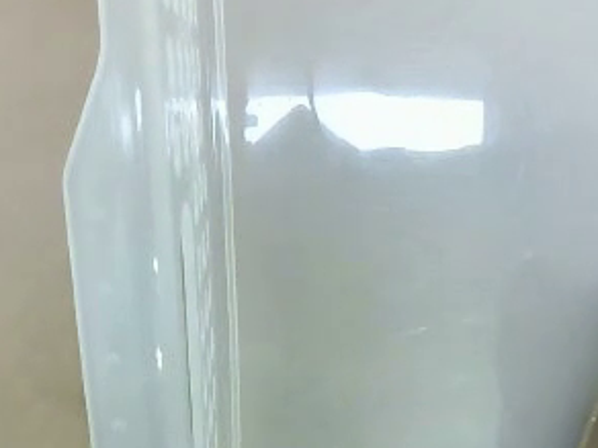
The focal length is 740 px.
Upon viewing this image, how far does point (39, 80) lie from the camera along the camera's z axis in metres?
0.17

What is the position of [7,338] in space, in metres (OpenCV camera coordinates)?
(-0.076, 0.029, 0.181)

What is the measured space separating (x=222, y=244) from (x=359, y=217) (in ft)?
0.11

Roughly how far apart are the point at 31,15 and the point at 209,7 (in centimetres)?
4.4

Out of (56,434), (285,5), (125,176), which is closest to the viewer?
(125,176)

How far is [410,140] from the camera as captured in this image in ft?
0.57

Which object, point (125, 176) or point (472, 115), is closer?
point (125, 176)

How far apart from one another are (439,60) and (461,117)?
15 millimetres

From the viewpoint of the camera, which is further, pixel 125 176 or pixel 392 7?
pixel 392 7

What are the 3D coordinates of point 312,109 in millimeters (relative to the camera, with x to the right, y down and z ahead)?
(3, -26, 169)

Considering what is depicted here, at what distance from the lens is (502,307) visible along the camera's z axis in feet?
0.60

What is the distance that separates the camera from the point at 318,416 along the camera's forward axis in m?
0.18

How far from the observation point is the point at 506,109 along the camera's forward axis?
173 mm

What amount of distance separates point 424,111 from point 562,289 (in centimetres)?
5.8

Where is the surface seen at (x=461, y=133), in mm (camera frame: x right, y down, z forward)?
(39, -22, 174)

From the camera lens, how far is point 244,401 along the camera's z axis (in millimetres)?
181

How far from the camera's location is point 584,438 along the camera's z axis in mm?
185

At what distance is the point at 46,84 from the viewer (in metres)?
0.17

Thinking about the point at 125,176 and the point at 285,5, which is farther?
the point at 285,5

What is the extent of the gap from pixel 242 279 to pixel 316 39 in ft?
0.19

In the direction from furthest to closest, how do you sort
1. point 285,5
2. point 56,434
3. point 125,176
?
1. point 56,434
2. point 285,5
3. point 125,176

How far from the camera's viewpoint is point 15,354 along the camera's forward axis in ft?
0.60

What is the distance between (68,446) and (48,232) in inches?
2.37
